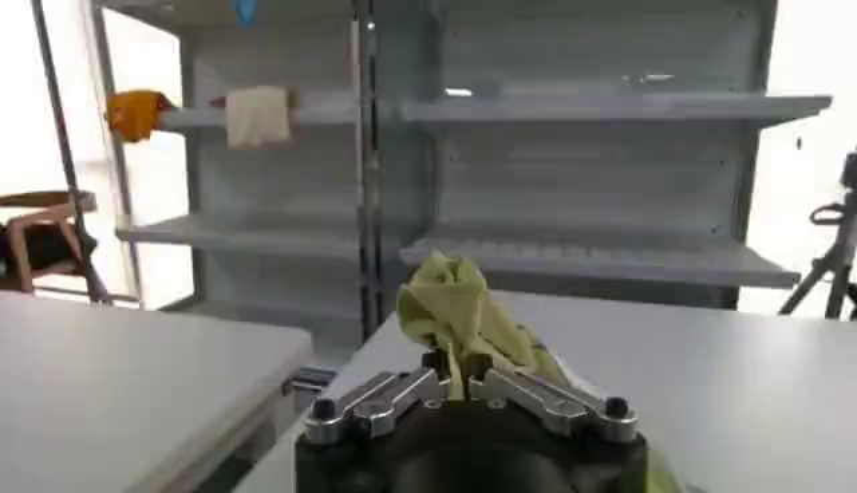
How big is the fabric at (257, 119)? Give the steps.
Physical span ~ 15.0 cm
Opposite edges: (256, 88), (259, 145)
Apparent span = sqrt((259 - 256)**2 + (145 - 88)**2) = 57 px
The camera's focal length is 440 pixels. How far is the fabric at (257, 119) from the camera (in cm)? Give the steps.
Depth = focal length * physical span / apparent span = 440 * 15.0 / 57 = 115.8 cm
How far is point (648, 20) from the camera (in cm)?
123.5
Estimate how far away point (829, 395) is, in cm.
39.6
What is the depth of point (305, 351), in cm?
49.5
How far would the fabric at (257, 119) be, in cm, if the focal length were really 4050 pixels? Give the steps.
Depth = focal length * physical span / apparent span = 4050 * 15.0 / 57 = 1065.8 cm
